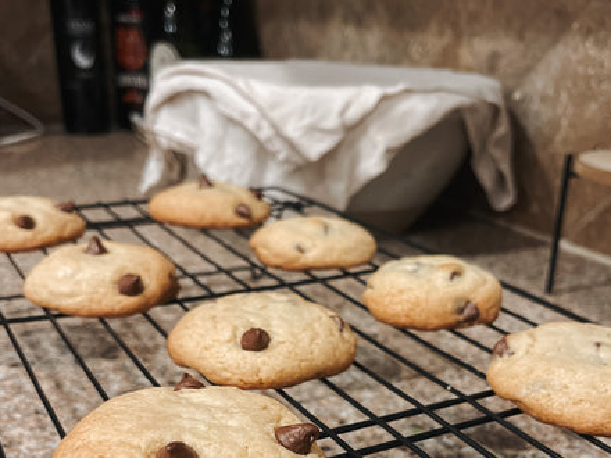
Q: The white linen cloth is how far from the camera in inches?
A: 37.9
Q: The dark wine bottle at (132,18) is how far from the camera in inches?
A: 52.5
